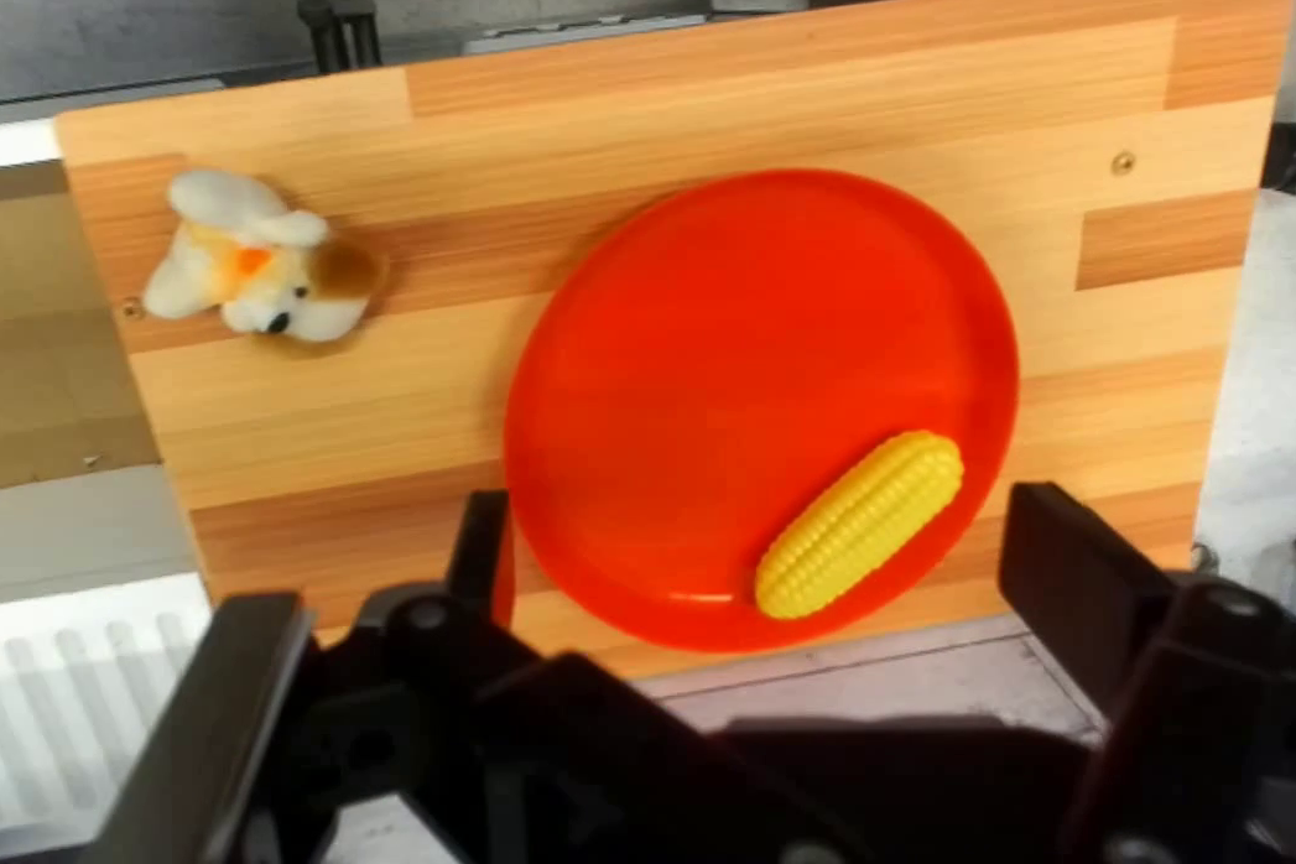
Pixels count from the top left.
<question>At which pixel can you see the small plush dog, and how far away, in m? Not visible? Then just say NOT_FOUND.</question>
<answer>column 267, row 265, 0.265 m</answer>
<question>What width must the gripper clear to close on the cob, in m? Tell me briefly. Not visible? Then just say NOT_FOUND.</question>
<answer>A grasp on the cob requires a jaw opening of about 0.038 m.</answer>
